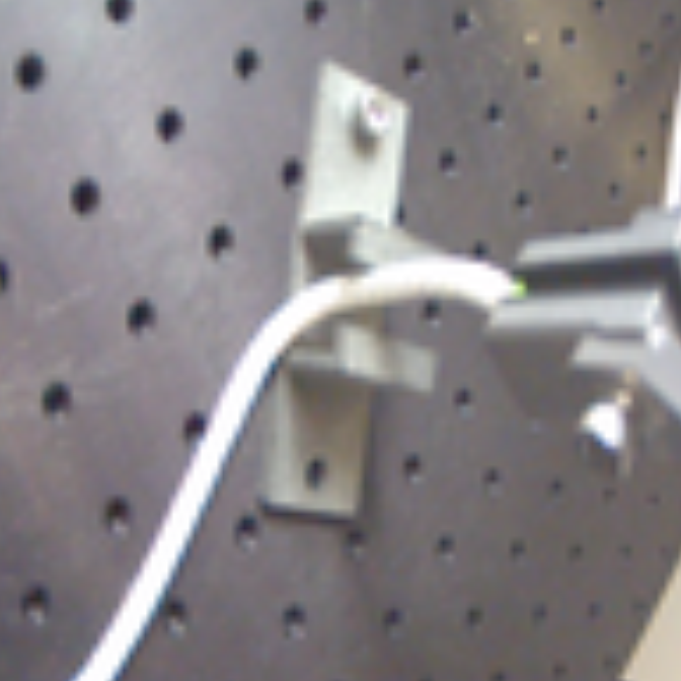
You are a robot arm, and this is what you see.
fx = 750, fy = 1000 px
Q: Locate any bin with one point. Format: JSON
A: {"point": null}
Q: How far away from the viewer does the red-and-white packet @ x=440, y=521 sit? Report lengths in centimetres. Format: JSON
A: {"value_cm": null}
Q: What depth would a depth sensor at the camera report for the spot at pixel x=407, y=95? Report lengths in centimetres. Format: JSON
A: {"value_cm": 21.5}
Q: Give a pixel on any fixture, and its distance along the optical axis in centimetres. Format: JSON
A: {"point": [351, 258], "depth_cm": 17.4}
